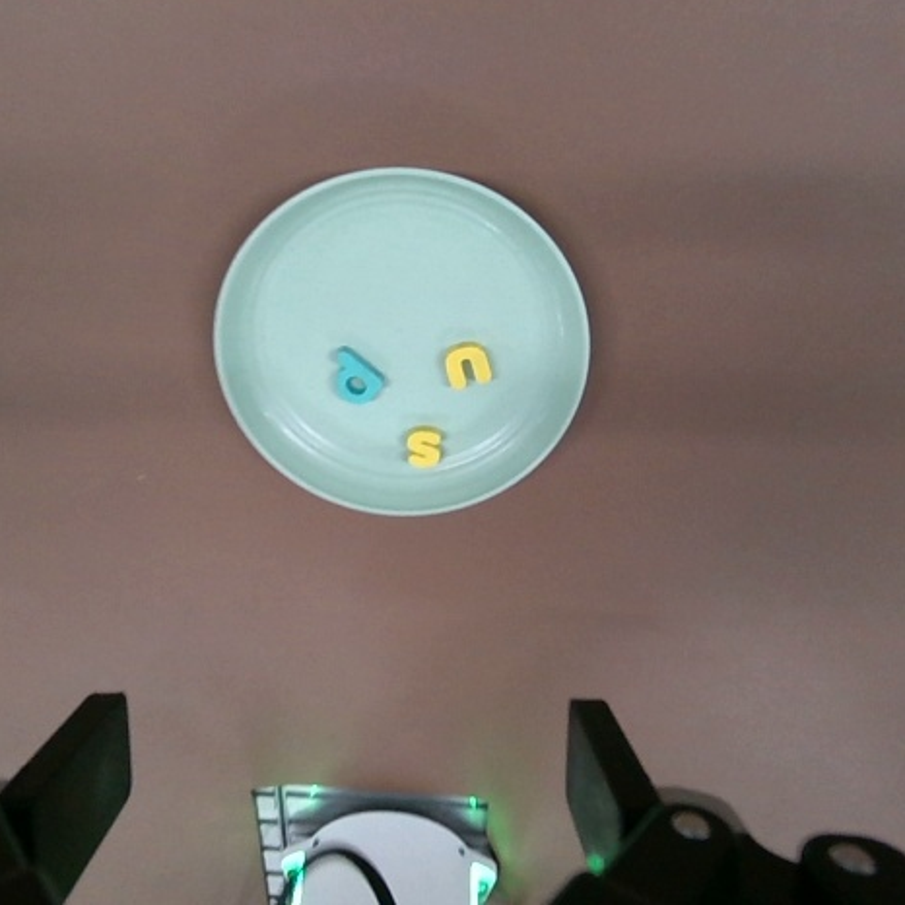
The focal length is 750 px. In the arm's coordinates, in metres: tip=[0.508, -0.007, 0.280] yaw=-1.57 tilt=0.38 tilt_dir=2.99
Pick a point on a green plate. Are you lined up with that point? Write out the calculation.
Green plate: pixel (397, 268)
Spot straight below the gripper: (408, 311)
Offset right in the picture: about -0.006 m
Offset up in the picture: about 0.024 m
Picture right, in the arm's axes = (cos(yaw), sin(yaw)) = (cos(-1.57), sin(-1.57)) = (0.001, -1.000)
Picture up, in the arm's axes = (-sin(yaw), cos(yaw)) = (1.000, 0.001)
Move = offset right * picture right + offset up * picture up = -0.006 * (0.001, -1.000) + 0.024 * (1.000, 0.001) = (0.024, 0.006) m
Goal = tip + move = (0.508, -0.007) + (0.024, 0.006) = (0.532, -0.001) m
Length of the move = sqrt(0.024^2 + 0.006^2) = 0.025 m
Lined up (within 0.02 m)? 0.025 >= 0.02, so no
